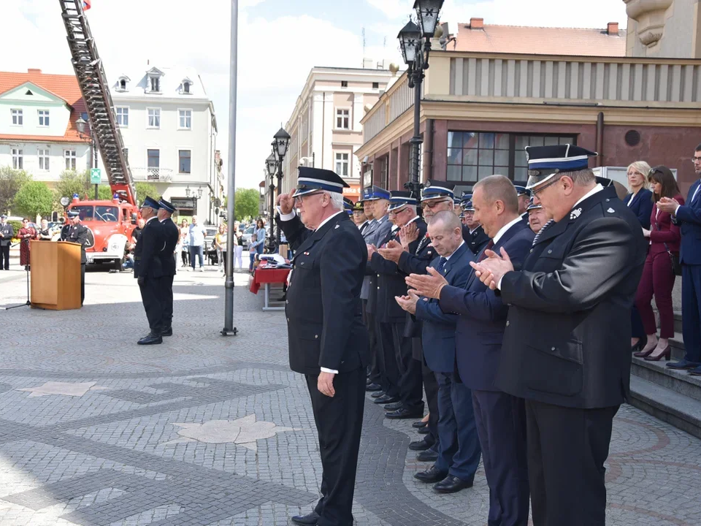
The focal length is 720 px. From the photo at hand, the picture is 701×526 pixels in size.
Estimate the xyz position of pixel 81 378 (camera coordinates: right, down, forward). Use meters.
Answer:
(-3.00, 1.29, 8.10)

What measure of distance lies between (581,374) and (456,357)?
1.30 meters

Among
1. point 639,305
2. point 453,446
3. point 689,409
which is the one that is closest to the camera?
point 453,446

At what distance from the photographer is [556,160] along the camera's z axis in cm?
309

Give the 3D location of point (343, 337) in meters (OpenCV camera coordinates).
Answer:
(-0.04, 0.41, 3.94)

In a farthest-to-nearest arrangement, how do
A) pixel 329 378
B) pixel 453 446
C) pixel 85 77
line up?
pixel 85 77
pixel 453 446
pixel 329 378

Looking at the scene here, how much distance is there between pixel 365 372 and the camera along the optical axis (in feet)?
14.2

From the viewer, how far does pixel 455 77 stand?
1479 centimetres

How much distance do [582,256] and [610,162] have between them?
1306cm

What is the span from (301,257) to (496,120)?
11667mm

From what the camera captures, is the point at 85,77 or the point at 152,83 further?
the point at 152,83

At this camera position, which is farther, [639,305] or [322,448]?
[639,305]

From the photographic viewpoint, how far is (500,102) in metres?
14.7

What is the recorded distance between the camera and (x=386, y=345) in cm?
717

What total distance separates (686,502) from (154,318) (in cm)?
797

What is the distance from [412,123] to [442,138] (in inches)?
58.5

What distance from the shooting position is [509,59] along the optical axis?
1476 cm

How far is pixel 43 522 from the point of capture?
4169 mm

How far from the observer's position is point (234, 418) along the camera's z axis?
21.2 feet

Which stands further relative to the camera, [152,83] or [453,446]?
[152,83]

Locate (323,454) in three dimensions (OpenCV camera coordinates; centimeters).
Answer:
(-15, 111, 419)

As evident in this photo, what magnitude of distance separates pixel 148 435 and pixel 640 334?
5.29 metres

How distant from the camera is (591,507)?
3.04 metres
